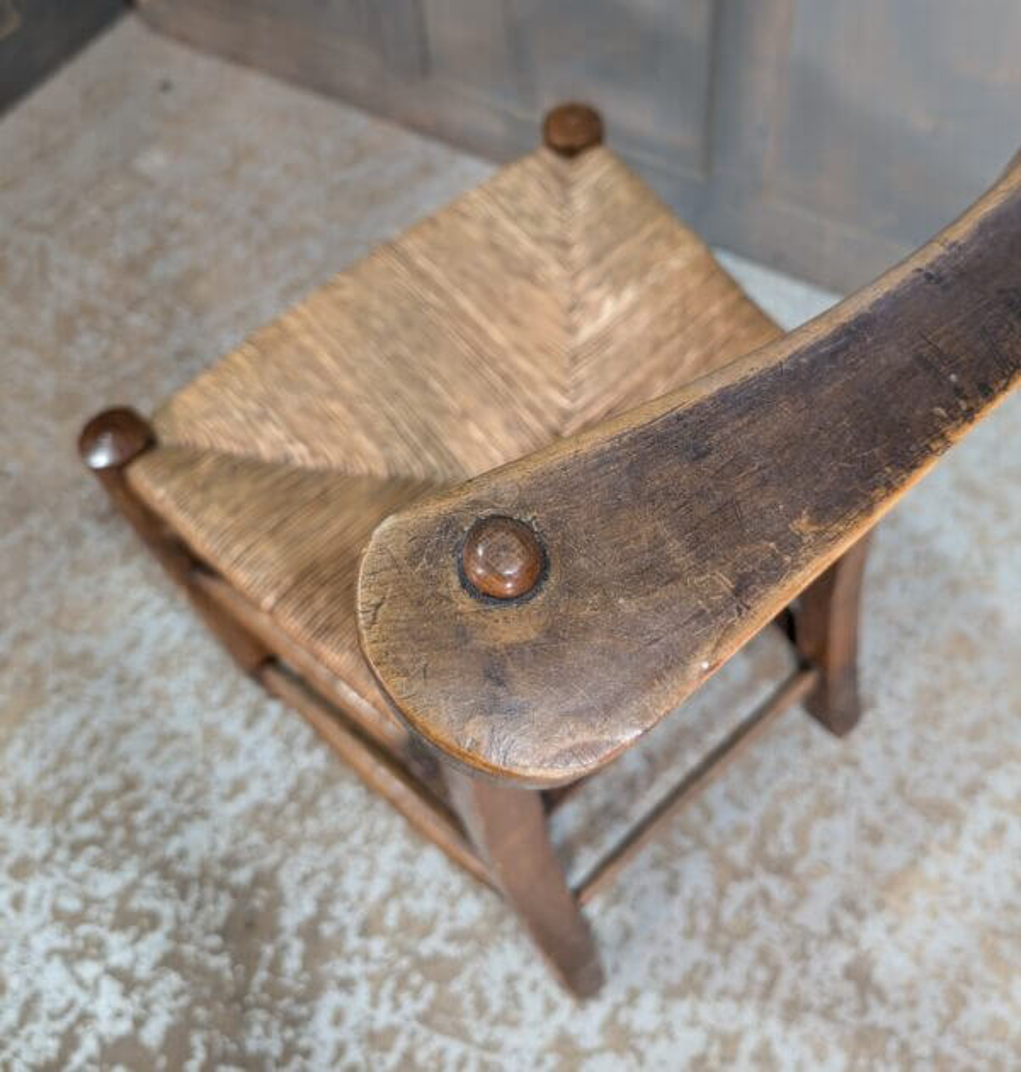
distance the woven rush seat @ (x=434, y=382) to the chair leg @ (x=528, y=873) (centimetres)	32.3
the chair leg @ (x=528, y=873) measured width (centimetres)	3.9
